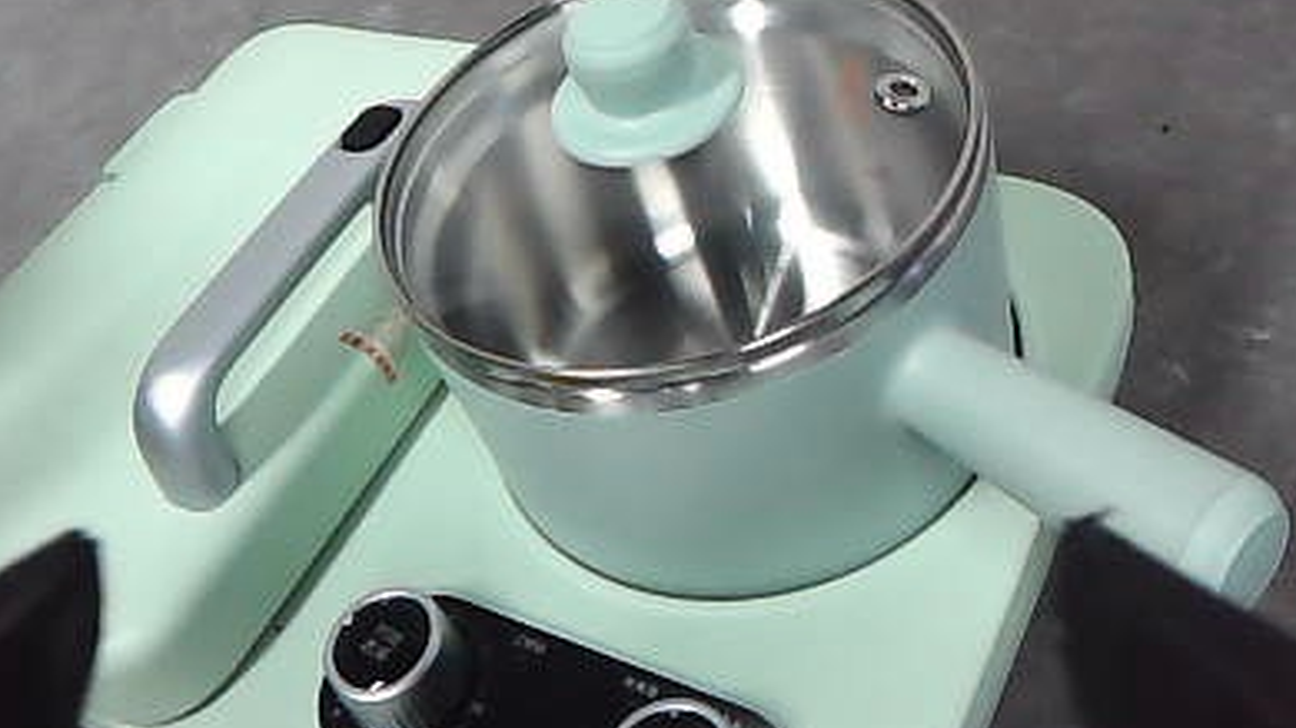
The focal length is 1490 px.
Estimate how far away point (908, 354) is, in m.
0.34
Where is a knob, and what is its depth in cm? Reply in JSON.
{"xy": [393, 659], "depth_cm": 37.8}
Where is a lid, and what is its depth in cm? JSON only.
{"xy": [659, 194], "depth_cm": 35.3}
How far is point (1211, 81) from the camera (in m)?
0.54
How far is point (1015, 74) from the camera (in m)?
0.57
